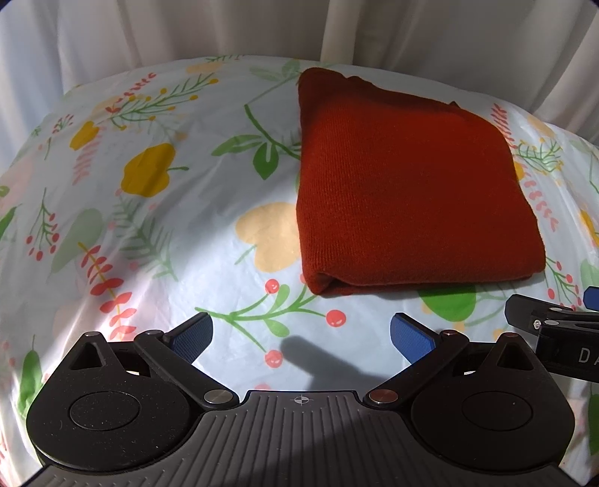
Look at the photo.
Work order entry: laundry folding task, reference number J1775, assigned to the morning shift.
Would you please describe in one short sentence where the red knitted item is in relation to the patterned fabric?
The red knitted item is lying on top of the patterned fabric.
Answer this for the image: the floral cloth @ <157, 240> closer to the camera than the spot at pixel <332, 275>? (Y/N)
N.
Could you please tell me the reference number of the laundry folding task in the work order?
The reference number of the laundry folding task is J1775.
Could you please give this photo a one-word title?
Folded
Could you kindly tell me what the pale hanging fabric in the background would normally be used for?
Covering a window
